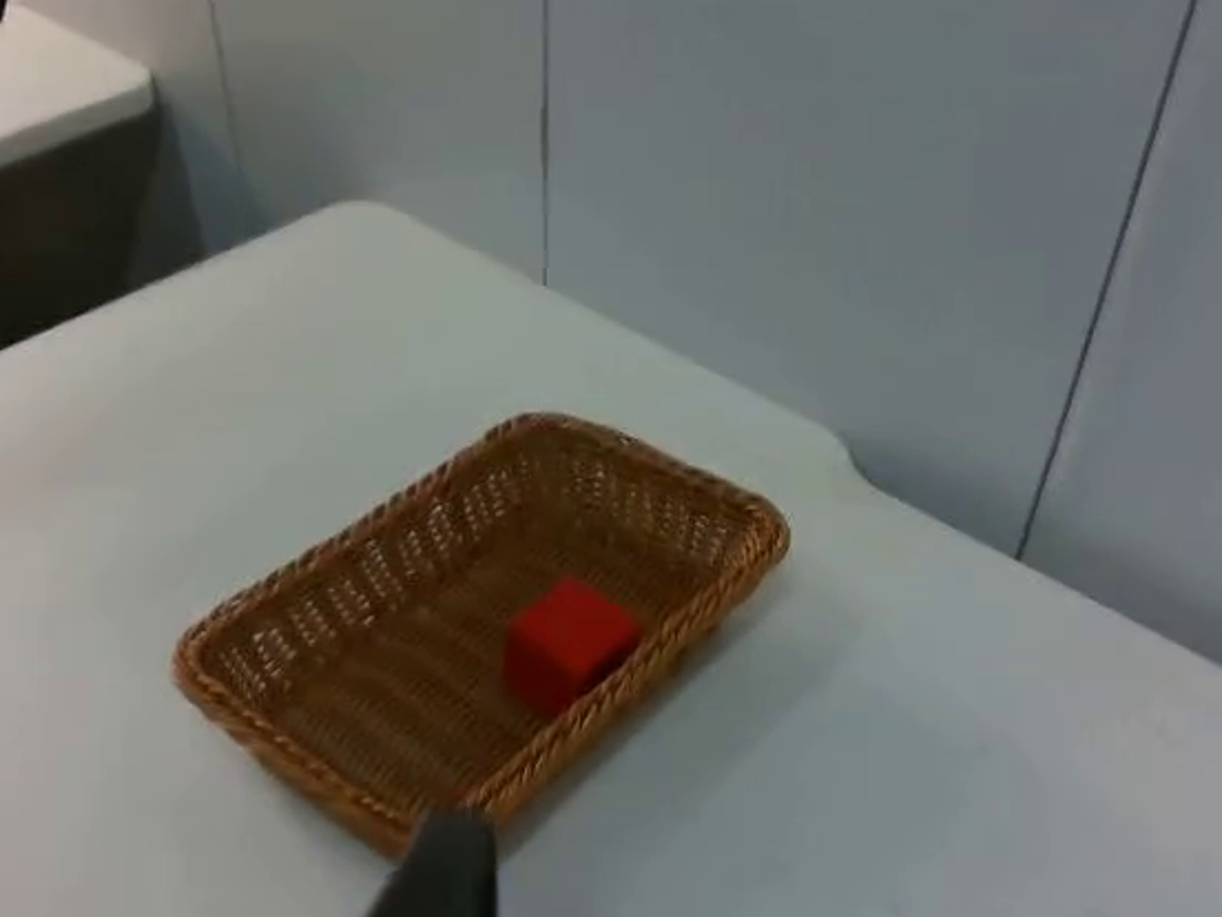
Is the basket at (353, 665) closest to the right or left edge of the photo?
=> Left
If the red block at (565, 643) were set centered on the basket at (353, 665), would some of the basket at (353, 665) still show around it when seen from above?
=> Yes
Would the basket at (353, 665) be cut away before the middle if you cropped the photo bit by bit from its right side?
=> No
